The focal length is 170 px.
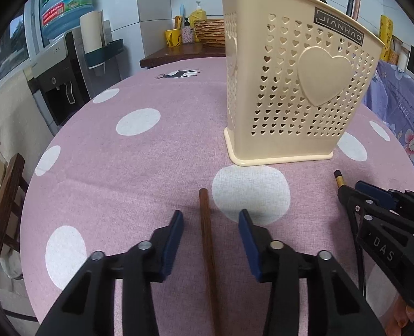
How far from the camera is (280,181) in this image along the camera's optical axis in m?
0.14

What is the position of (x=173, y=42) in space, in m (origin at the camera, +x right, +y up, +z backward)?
(-0.184, 0.679, -0.696)

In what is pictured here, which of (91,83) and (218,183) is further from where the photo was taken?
(91,83)

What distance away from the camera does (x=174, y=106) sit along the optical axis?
0.24m

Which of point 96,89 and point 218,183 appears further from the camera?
point 96,89

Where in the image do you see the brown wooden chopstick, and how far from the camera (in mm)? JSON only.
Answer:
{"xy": [207, 234], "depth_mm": 117}

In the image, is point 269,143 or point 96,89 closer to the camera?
point 269,143

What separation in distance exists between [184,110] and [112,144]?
0.11 m

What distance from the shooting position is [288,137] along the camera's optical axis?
5.34 inches

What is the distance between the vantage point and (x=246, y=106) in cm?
11.2

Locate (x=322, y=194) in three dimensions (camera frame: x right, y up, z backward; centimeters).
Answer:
(11.2, -2.5, -13.3)

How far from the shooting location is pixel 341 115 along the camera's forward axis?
11.4 centimetres

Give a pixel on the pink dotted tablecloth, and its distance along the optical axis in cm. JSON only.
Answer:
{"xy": [146, 163], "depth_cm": 16.6}

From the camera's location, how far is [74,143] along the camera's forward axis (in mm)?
205

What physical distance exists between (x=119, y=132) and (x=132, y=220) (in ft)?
0.45

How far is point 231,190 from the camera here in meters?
0.14

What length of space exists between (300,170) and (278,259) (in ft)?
0.38

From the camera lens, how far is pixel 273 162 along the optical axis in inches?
6.18

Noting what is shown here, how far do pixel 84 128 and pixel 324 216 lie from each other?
35.7 cm

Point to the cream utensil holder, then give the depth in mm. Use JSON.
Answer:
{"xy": [292, 87], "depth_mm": 96}
